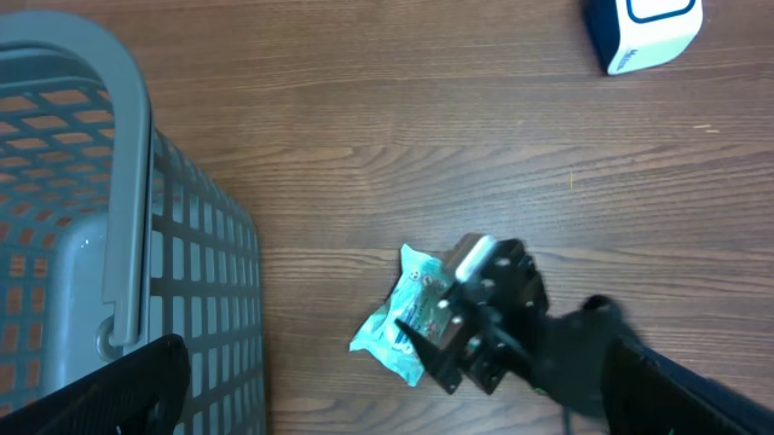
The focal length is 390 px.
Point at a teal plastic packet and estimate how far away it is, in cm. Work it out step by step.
Pixel: (409, 306)
Opposite edges: (383, 364), (439, 259)
Size in the image = sqrt((439 - 383)**2 + (364 - 259)**2) = 119 px
Physical size ~ 12.3 cm
Depth = focal length * physical size / size in the image = 390 * 12.3 / 119 = 40.3 cm
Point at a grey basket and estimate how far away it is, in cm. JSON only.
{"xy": [130, 239], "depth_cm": 17.0}
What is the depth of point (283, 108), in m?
0.49
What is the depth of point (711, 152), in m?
0.45
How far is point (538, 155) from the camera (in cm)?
45.7
